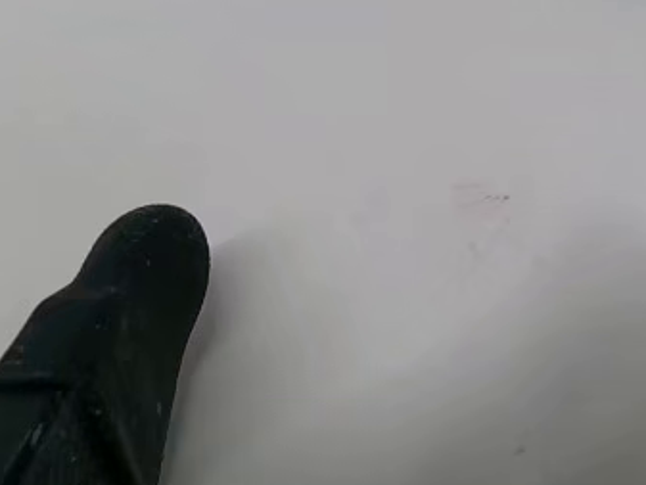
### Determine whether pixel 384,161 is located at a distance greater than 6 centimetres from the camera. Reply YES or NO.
YES.

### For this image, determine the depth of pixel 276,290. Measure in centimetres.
12 centimetres.

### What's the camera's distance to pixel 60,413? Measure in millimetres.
65 millimetres.

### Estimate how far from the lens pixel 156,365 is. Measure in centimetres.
8 centimetres.

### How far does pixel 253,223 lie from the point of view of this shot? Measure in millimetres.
129 millimetres.

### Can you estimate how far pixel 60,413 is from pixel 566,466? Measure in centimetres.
6 centimetres.

